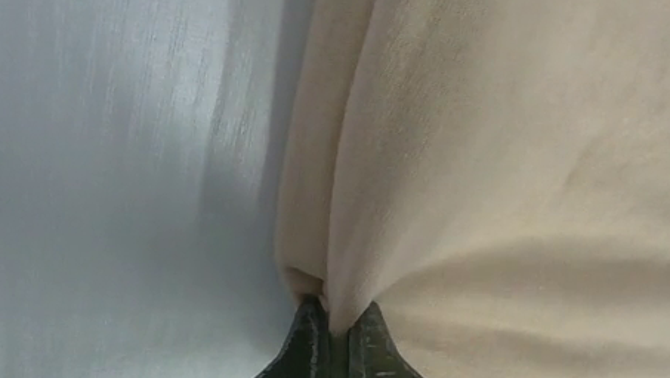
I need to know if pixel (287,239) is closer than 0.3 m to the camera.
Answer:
yep
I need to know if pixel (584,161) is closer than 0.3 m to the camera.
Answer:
yep
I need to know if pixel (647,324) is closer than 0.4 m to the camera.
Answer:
yep
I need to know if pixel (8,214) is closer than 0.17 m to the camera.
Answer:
yep
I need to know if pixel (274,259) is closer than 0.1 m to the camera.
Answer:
nope
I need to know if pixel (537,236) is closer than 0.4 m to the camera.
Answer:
yep
